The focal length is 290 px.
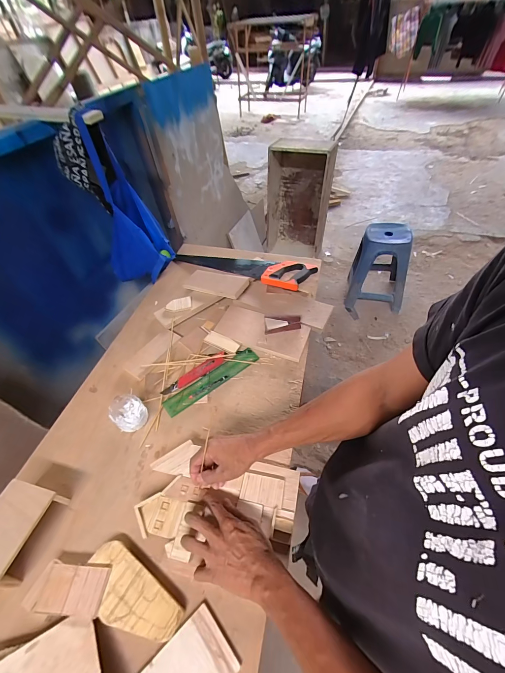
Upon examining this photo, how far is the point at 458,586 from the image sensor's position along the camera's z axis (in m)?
0.19

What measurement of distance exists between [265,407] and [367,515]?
1.205ft

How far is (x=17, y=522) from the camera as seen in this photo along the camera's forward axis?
18.18 inches

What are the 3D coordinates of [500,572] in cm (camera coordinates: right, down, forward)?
(14.3, 13.6, 16.5)

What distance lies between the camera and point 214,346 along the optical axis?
0.74m

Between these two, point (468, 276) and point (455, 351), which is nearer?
point (455, 351)

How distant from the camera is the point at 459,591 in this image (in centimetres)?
18.3

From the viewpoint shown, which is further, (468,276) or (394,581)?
(468,276)

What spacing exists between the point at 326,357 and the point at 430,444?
1.46 m

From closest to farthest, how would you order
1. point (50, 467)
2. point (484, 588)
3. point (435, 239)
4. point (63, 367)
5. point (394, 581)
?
1. point (484, 588)
2. point (394, 581)
3. point (50, 467)
4. point (63, 367)
5. point (435, 239)

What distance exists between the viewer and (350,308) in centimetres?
190.1

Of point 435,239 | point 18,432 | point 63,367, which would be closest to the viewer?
point 18,432

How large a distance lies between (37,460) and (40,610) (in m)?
0.25

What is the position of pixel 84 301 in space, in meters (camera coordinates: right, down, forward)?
(-0.588, -0.122, 1.006)

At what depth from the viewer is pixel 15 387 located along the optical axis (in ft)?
2.79

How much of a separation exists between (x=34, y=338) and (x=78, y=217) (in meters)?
0.40

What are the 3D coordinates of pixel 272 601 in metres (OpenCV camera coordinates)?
(0.025, 0.334, 0.360)

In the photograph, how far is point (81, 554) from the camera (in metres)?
0.49

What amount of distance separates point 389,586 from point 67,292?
1072 mm

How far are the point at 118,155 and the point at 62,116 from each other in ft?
1.07

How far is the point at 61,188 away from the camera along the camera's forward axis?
84.9 centimetres

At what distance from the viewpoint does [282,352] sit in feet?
2.40

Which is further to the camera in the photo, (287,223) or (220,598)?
(287,223)
